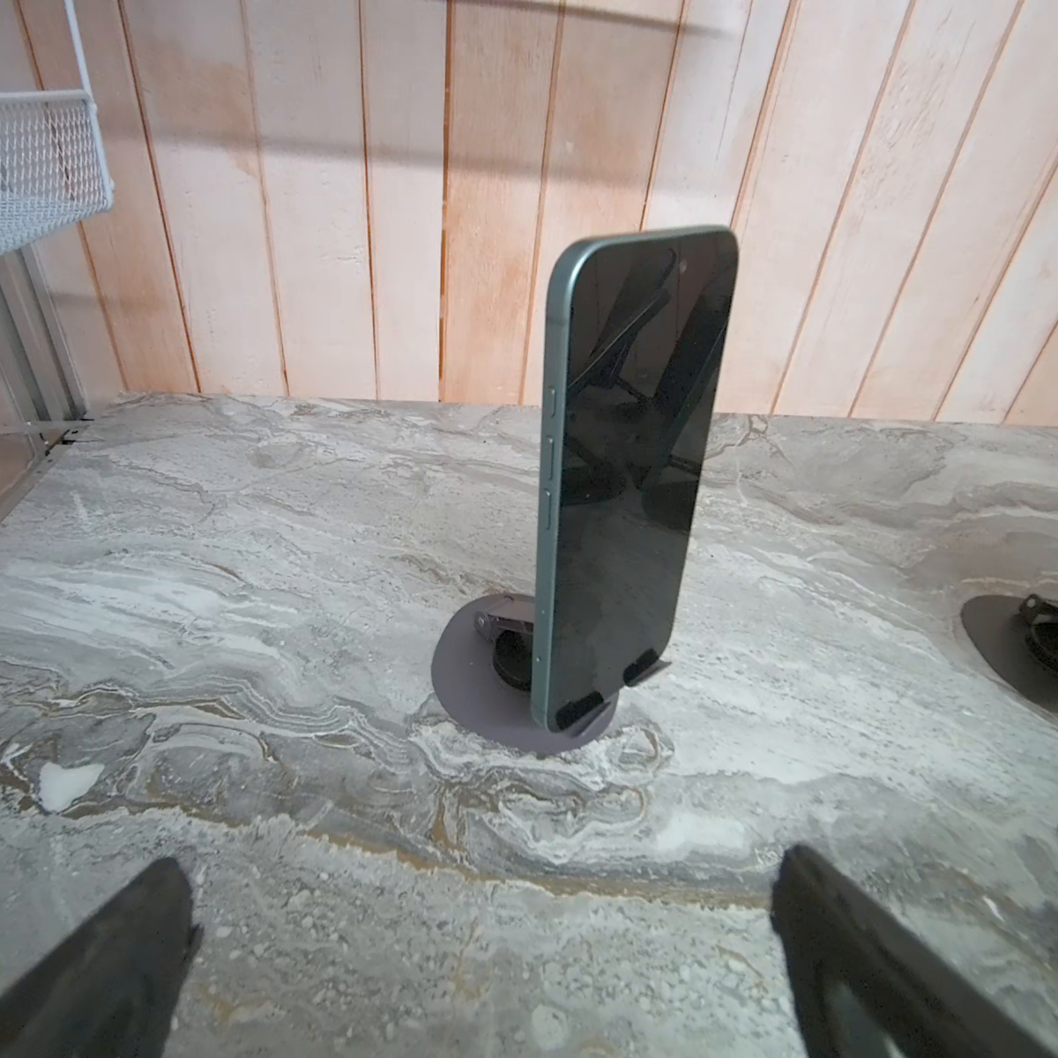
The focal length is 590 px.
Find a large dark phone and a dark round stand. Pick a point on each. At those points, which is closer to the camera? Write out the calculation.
Large dark phone: pixel (642, 292), depth ≈ 15.0 cm
Dark round stand: pixel (1024, 644), depth ≈ 29.8 cm
Comparison: 15.0 < 29.8
Answer: large dark phone
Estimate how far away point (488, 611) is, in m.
0.276
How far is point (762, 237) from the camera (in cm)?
43.0
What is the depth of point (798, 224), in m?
0.427
